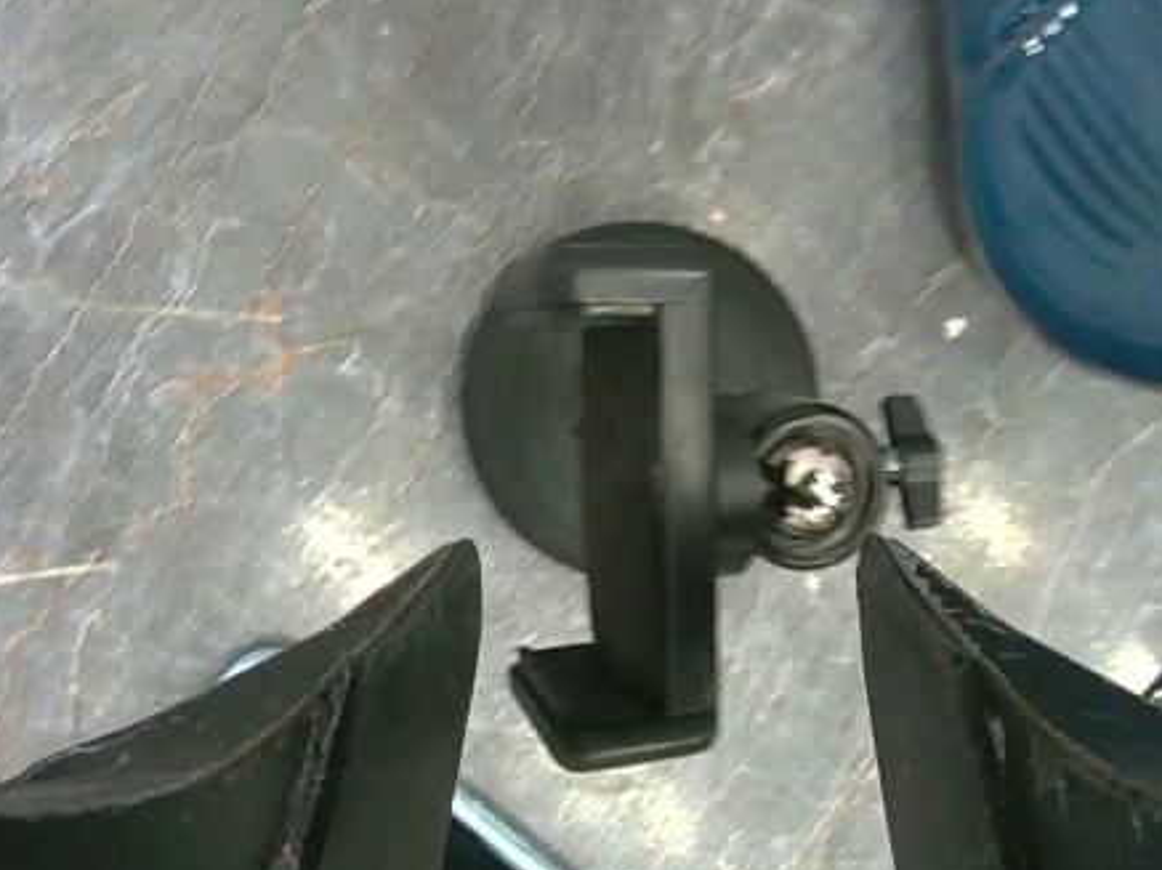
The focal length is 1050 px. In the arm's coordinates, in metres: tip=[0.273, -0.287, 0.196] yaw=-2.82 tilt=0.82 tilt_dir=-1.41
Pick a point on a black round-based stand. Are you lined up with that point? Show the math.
Black round-based stand: pixel (519, 403)
Spot straight below the gripper: (668, 552)
Error right in the image ≈ -0.018 m
Error up in the image ≈ 0.011 m
Image right, in the arm's axes = (cos(yaw), sin(yaw)) = (cos(-2.82), sin(-2.82)) = (-0.949, -0.316)
Image up, in the arm's axes = (-sin(yaw), cos(yaw)) = (0.316, -0.949)
Move = error right × image right + error up × image up = -0.018 × (-0.949, -0.316) + 0.011 × (0.316, -0.949) = (0.021, -0.005) m
Target = tip + move = (0.273, -0.287) + (0.021, -0.005) = (0.294, -0.292) m
Length of the move = √(0.021² + (-0.005)²) = 0.022 m
Lined up (within 0.02 m)? 0.022 ≥ 0.02, so no
